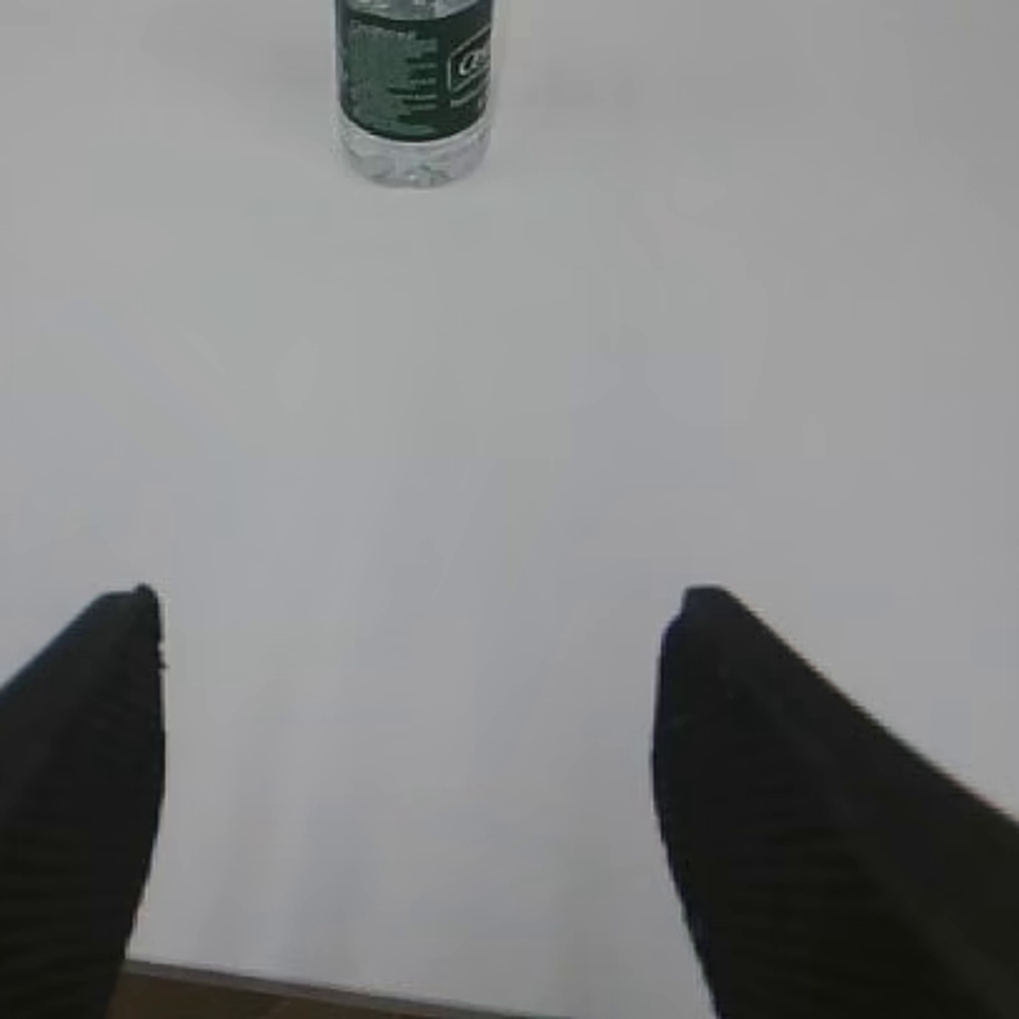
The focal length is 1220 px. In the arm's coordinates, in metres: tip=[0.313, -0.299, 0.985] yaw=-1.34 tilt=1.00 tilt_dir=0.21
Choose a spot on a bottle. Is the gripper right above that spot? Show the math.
Bottle: pixel (411, 18)
Where the gripper would land: (350, 961)
Offset right in the picture ~ 0.016 m
Offset up in the picture ~ 0.287 m
Picture right, in the arm's axes = (cos(yaw), sin(yaw)) = (cos(-1.34), sin(-1.34)) = (0.229, -0.973)
Picture up, in the arm's axes = (-sin(yaw), cos(yaw)) = (0.973, 0.229)
Move = offset right * picture right + offset up * picture up = 0.016 * (0.229, -0.973) + 0.287 * (0.973, 0.229) = (0.283, 0.050) m
Target = tip + move = (0.313, -0.299) + (0.283, 0.050) = (0.596, -0.249) m
Length of the move = sqrt(0.283**2 + 0.050**2) = 0.287 m
Lined up (within 0.02 m)? 0.287 >= 0.02, so no
